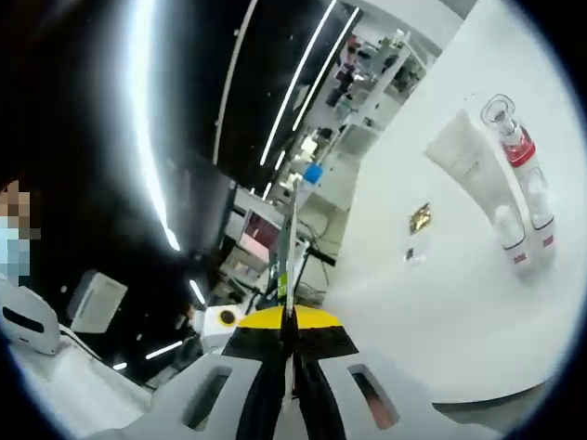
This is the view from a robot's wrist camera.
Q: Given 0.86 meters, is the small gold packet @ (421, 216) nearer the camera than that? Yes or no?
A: Yes
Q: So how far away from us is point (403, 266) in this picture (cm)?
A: 35.2 centimeters
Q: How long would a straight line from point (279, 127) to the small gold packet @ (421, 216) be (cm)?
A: 477.0 centimeters
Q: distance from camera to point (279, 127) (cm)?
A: 451.0 centimeters
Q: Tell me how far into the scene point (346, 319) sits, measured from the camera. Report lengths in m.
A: 0.434 meters
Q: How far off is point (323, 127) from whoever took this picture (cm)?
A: 435.9 centimeters
